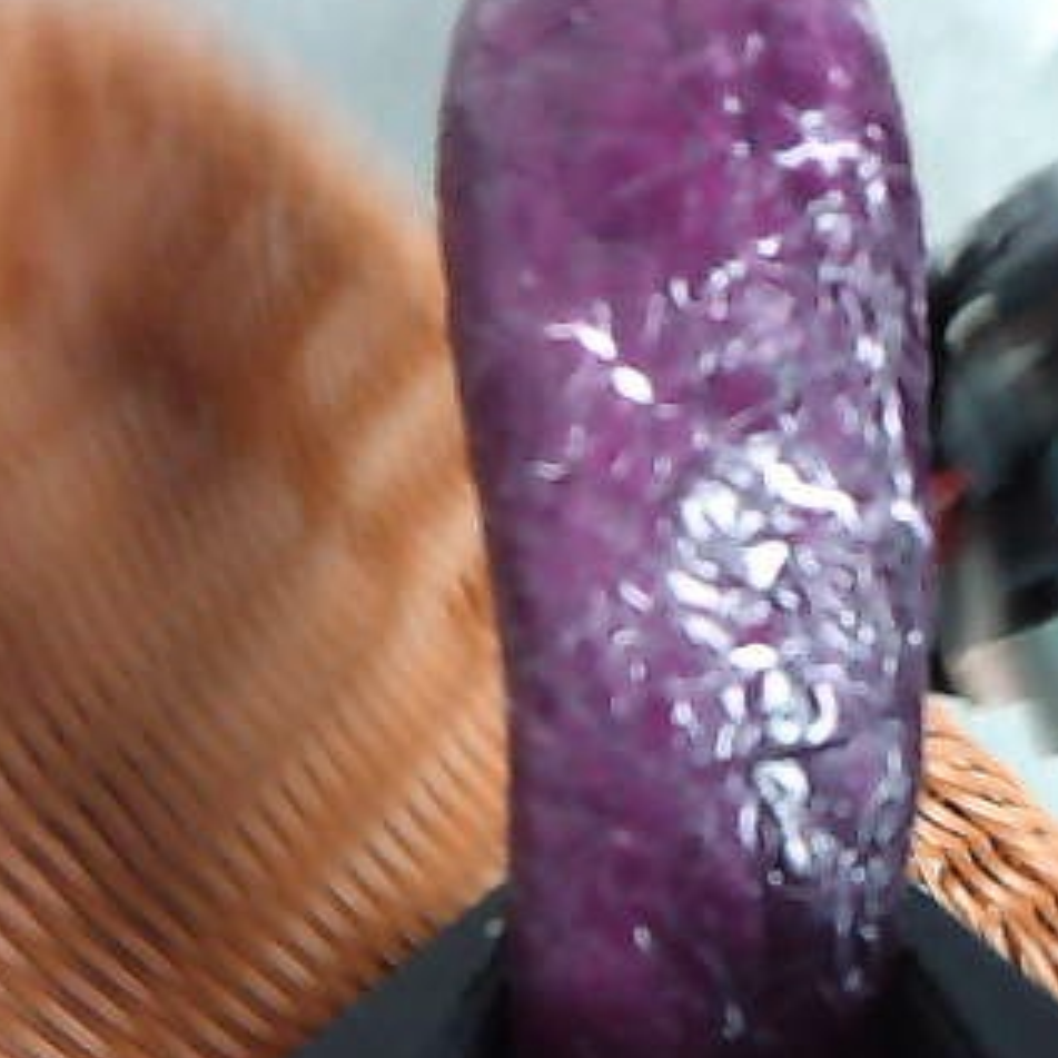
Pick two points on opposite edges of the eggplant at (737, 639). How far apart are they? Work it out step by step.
Physical span ≈ 2.8 cm
Edge pixels: (504, 656), (930, 626)
Span in pixels = √((930 - 504)² + (656 - 626)²) = 427 px
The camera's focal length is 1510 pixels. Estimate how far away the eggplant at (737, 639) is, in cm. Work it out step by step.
Depth = focal length × physical span / span in pixels = 1510 × 2.8 / 427 = 9.9 cm
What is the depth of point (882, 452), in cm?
9.7
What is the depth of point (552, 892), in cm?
9.9
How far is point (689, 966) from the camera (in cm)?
9.8
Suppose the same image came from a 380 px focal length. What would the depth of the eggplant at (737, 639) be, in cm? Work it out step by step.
Depth = focal length × physical span / span in pixels = 380 × 2.8 / 427 = 2.5 cm
